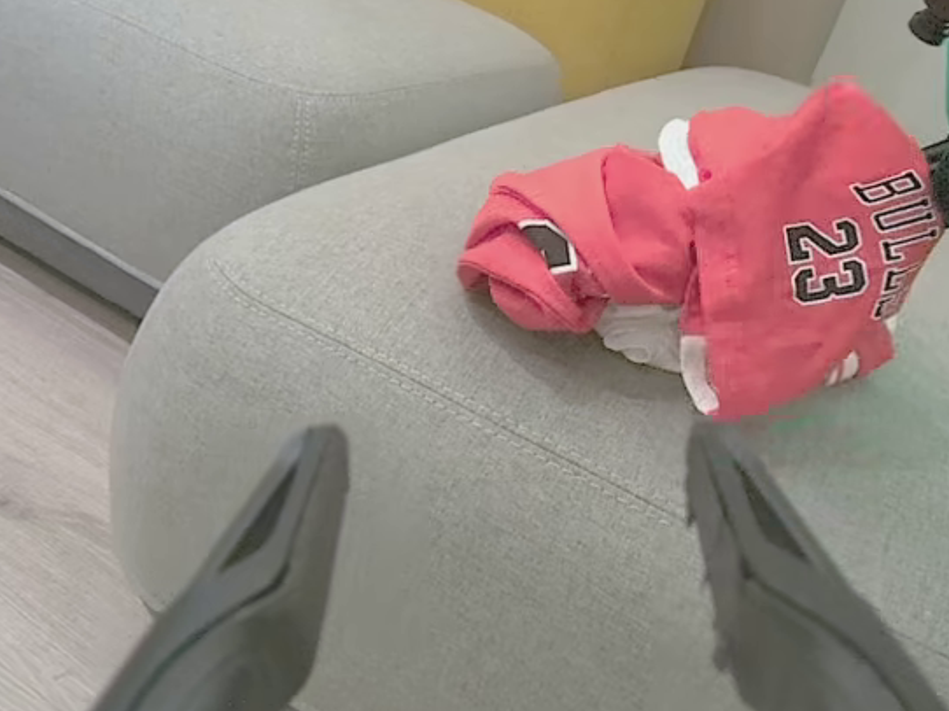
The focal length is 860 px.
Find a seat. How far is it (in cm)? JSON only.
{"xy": [510, 652], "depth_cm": 40.0}
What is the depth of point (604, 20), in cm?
114.2
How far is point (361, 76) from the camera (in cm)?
76.8
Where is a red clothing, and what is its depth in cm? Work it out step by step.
Location: (755, 251)
Opposite edges: (525, 328), (932, 199)
Span in pixels = sqrt((932 - 525)^2 + (328 - 199)^2) = 427 px
Physical span: about 19.3 cm
Distance = focal length * physical span / span in pixels = 860 * 19.3 / 427 = 38.9 cm
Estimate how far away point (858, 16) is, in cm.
150.6
